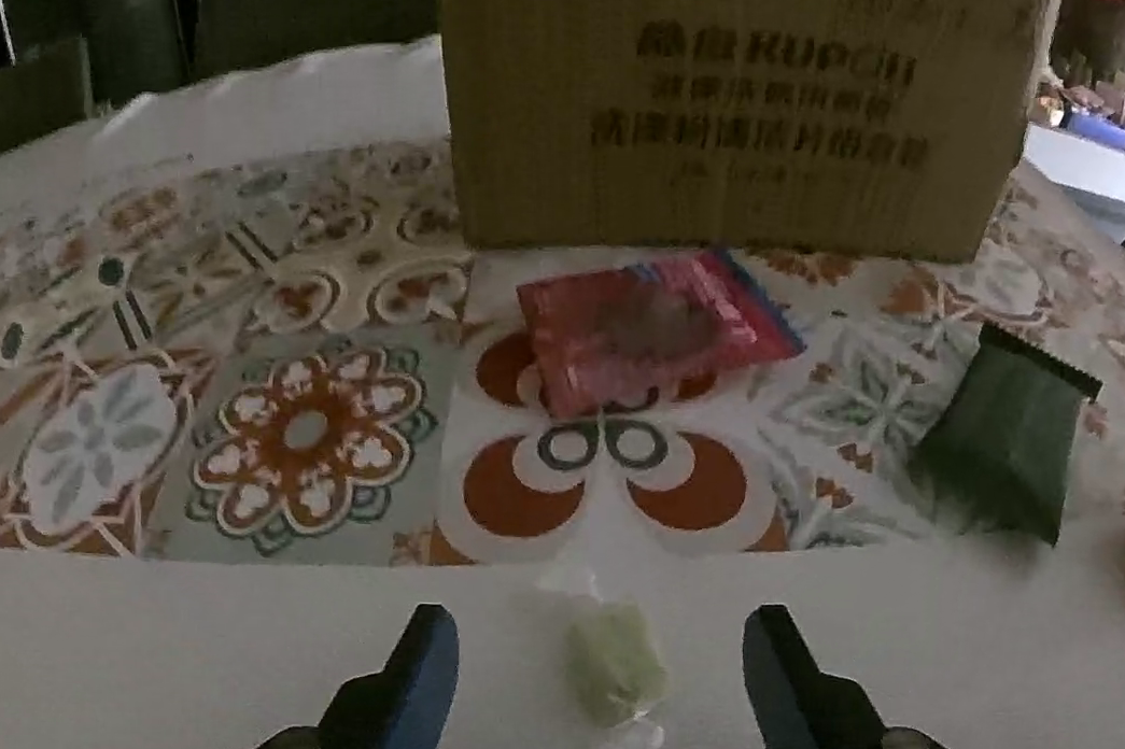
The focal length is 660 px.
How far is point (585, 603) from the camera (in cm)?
15.2
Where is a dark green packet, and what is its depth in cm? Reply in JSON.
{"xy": [1004, 435], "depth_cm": 17.6}
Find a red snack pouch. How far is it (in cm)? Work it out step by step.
Location: (650, 334)
Endpoints: (533, 353), (779, 308)
Apparent size = √((779 − 533)² + (353 − 308)²) = 250 px
True size ≈ 7.9 cm
Distance = focal length × true size ÷ apparent size = 660 × 7.9 ÷ 250 = 20.9 cm
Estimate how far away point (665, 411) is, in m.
0.195
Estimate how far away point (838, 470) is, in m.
0.180
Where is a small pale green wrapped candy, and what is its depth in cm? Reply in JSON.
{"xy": [613, 666], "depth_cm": 13.6}
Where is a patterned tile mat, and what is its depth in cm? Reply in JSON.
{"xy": [101, 407], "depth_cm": 19.7}
